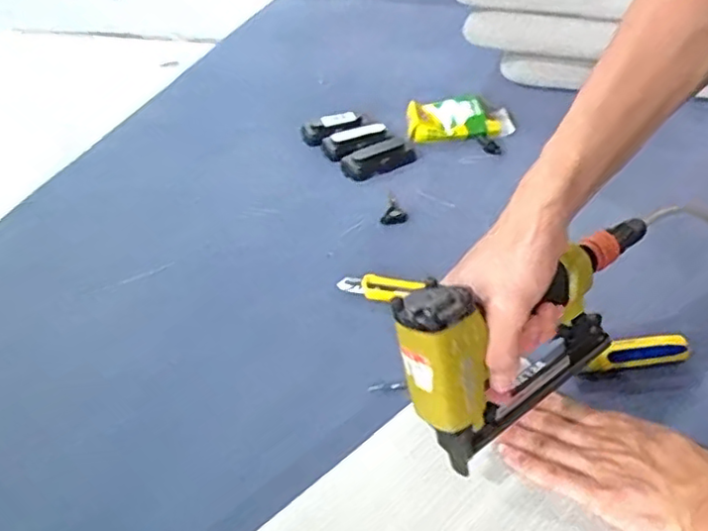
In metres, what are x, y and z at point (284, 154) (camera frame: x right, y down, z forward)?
(-0.111, -0.177, 1.005)

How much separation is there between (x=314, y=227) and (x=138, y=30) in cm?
183.1

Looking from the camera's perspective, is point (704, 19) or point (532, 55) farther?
point (532, 55)

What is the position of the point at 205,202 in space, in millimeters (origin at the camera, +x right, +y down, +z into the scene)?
(-219, -93, 938)

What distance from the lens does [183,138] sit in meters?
1.076

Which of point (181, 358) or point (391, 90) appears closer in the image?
point (181, 358)

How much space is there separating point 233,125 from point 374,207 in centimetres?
38.0

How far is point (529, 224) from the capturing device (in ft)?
1.370

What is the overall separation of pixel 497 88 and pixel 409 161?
0.361 meters

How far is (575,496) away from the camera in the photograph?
1.485ft

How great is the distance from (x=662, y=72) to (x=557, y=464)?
28.3 cm

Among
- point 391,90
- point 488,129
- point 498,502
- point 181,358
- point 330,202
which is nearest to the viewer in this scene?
point 498,502

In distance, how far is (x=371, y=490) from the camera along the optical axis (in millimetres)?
485

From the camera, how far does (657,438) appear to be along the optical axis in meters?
0.466

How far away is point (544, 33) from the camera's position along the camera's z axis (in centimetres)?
102.5

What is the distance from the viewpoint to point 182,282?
777 mm

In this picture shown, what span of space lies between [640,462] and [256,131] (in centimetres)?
82.8

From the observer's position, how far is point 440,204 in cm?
85.9

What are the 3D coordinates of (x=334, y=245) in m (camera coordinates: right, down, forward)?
(-0.025, -0.026, 0.804)

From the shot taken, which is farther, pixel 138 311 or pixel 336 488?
pixel 138 311

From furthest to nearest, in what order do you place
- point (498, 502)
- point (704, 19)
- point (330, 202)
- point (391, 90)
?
point (391, 90)
point (330, 202)
point (498, 502)
point (704, 19)

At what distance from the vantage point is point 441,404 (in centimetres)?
40.9

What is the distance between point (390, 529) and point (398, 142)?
62.6cm
